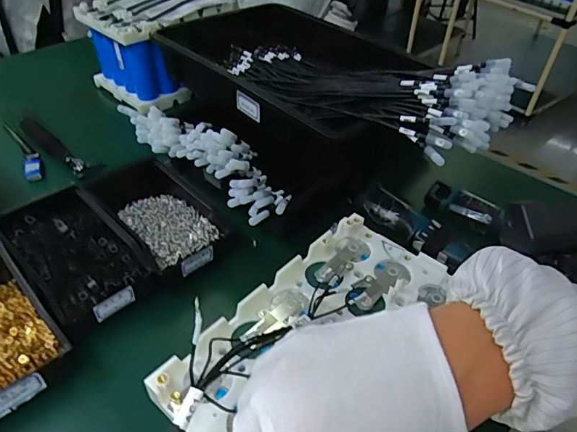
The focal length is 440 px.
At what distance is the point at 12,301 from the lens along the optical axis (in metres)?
0.50

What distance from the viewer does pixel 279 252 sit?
0.61 m

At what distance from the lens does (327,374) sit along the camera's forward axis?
0.631 feet

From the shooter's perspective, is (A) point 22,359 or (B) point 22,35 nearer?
(A) point 22,359

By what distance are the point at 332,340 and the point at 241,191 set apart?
31.9cm

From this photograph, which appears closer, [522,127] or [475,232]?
[475,232]

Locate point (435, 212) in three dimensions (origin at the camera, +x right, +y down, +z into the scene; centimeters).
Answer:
(22.3, -0.5, 65.9)

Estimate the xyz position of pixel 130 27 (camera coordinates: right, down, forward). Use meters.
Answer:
(-0.266, -0.319, 0.761)

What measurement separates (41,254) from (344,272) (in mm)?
339

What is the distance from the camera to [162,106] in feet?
2.84

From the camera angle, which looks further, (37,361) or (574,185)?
(574,185)

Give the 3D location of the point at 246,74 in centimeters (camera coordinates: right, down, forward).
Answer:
(-7.0, -23.9, 74.9)

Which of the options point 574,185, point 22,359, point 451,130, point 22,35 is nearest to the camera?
point 22,359

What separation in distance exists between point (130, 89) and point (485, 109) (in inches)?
25.01

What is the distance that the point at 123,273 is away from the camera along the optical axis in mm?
506

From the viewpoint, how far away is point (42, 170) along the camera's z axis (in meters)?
0.70

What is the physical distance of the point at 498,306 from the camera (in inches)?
8.59

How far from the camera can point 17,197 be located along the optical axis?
669 millimetres

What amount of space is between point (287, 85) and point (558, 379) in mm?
593

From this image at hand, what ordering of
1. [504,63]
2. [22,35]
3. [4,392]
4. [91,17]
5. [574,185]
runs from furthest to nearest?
[574,185]
[22,35]
[91,17]
[504,63]
[4,392]

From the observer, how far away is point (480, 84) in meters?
0.53

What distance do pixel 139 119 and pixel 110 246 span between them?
18.1 centimetres
